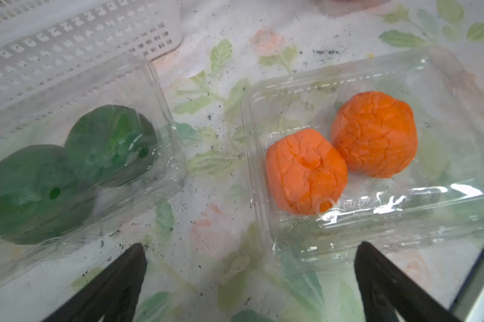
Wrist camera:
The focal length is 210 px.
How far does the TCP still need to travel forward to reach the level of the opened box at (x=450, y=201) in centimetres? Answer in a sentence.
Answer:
Along where the gripper points, the separation between its tips and the opened box at (x=450, y=201) is 7.5 cm.
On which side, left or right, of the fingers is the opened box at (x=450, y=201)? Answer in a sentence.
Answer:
Measured against the claw, the opened box at (x=450, y=201) lies right.
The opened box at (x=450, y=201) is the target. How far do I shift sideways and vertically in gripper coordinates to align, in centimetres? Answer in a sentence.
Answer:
The gripper should go 16.7 cm to the right and 4.0 cm down.
